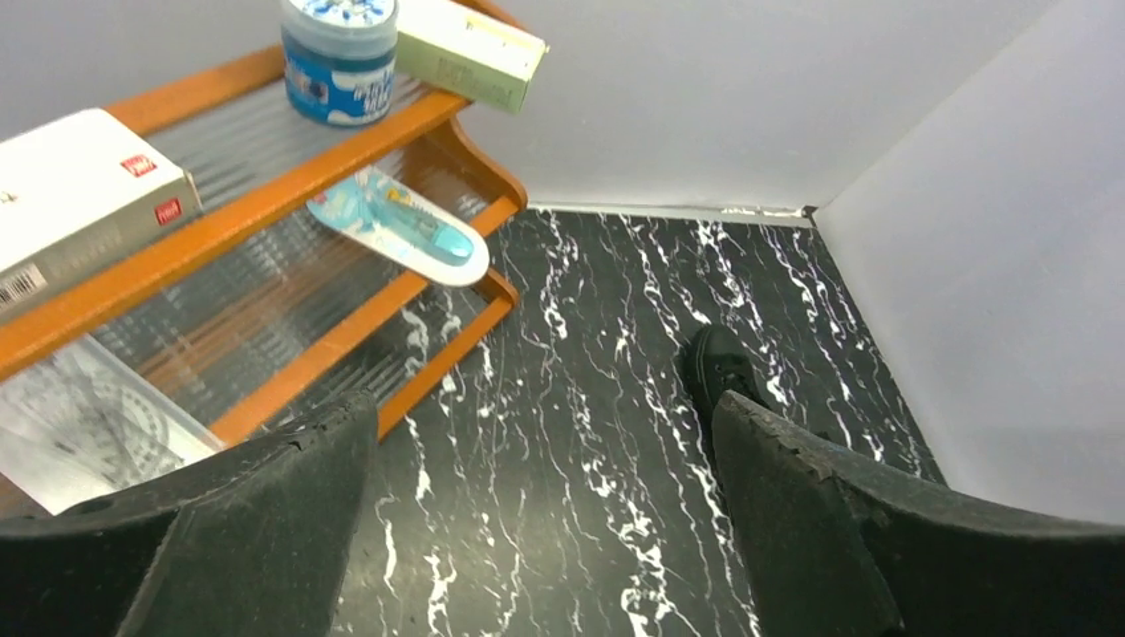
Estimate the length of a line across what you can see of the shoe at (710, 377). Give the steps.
Physical span ≈ 8.4 cm
Edge pixels: (688, 387), (750, 362)
Apparent span = √((750 - 688)² + (387 - 362)²) = 67 px
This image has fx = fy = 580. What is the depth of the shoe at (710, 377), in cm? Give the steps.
Distance from the camera = focal length · physical span / apparent span = 580 · 8.4 / 67 = 72.7 cm
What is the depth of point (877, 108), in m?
0.817
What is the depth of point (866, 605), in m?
0.076
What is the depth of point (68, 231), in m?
0.238
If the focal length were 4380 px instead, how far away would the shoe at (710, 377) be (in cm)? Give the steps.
Distance from the camera = focal length · physical span / apparent span = 4380 · 8.4 / 67 = 549.1 cm
